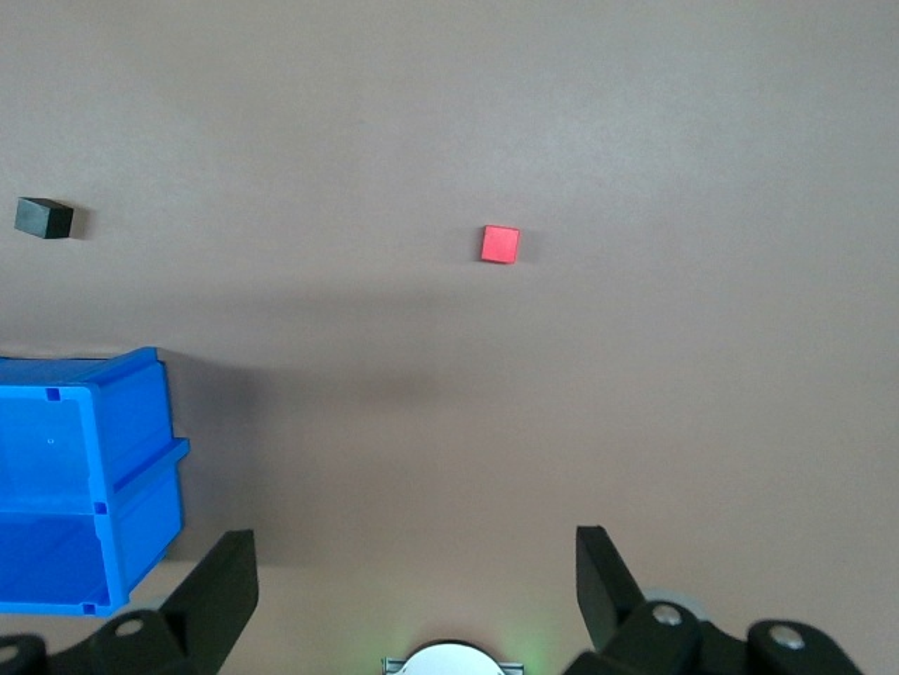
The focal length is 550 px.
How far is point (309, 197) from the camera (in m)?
0.591
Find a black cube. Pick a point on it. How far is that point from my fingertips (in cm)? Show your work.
Where the fingertips would meet: pixel (417, 537), depth ≈ 16.4 cm
Black cube: pixel (44, 217), depth ≈ 57.8 cm
Forward = object depth - fingertip depth = 57.8 - 16.4 = 41.4 cm
Right of the fingertips ≈ -42.8 cm
Down from the fingertips ≈ -19.1 cm
Distance = √(forward² + right² + down²) = √(41.4² + (-42.8)² + (-19.1)²) = 62.5 cm
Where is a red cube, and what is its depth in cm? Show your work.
Location: (497, 243)
Edges: (497, 264), (502, 225)
Size in pixels = √((502 - 497)² + (264 - 225)²) = 39 px
Real size ≈ 4.0 cm
Distance = focal length × real size / size in pixels = 550 × 4.0 / 39 = 56.4 cm
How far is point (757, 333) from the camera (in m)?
0.592
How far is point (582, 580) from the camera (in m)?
0.141
